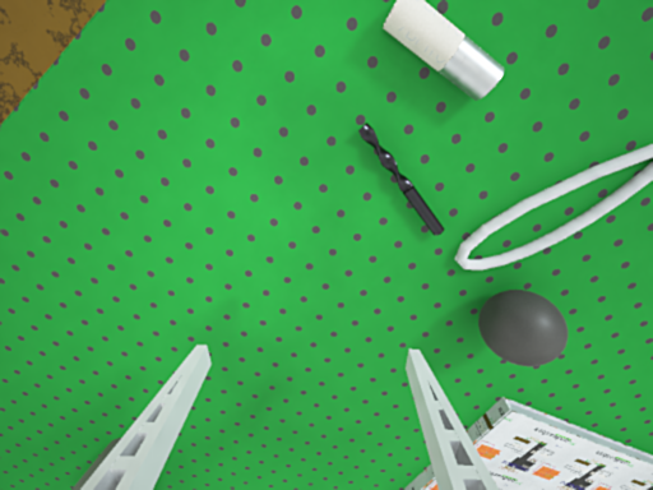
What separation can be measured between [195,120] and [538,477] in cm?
34.7

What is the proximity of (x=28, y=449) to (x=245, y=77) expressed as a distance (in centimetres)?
35.8

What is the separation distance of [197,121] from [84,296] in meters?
0.14

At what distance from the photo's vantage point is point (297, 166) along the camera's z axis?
141 millimetres

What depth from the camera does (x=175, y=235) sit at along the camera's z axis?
0.16m

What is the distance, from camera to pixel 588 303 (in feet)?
0.56

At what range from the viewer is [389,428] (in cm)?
22.1

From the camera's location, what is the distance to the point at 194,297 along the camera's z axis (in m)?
0.18

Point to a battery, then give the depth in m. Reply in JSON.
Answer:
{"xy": [444, 47], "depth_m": 0.108}

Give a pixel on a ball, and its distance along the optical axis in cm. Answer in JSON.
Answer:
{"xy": [523, 328], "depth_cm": 13.6}

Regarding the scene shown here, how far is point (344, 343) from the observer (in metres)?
0.19

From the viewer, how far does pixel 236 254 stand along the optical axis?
16.3 cm

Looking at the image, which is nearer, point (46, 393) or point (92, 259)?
point (92, 259)

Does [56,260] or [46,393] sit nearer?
[56,260]

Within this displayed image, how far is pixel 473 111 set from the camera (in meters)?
0.13

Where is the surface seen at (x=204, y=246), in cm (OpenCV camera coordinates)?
(-6.9, 0.1, 16.1)

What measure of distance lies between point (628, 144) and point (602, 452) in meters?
0.22

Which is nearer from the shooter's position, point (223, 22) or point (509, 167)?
point (223, 22)

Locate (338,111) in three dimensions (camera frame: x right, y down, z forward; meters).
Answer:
(0.006, -0.062, 0.131)
